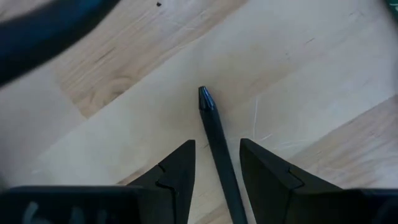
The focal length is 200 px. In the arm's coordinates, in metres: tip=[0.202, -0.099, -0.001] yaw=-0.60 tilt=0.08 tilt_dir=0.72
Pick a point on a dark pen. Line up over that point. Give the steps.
Dark pen: pixel (218, 156)
Going straight down, the gripper lands at: (217, 143)
Offset right in the image: about 0.001 m
Offset up in the image: about -0.008 m
Image right, in the arm's axes = (cos(yaw), sin(yaw)) = (cos(-0.60), sin(-0.60)) = (0.825, -0.565)
Image up, in the arm's axes = (-sin(yaw), cos(yaw)) = (0.565, 0.825)
Move = offset right * image right + offset up * image up = 0.001 * (0.825, -0.565) + (-0.008) * (0.565, 0.825) = (-0.004, -0.007) m
Target = tip + move = (0.202, -0.099) + (-0.004, -0.007) = (0.198, -0.106) m
Length of the move = sqrt((-0.004)^2 + (-0.007)^2) = 0.008 m
Lined up to begin with (within 0.02 m)? 0.008 < 0.02, so yes
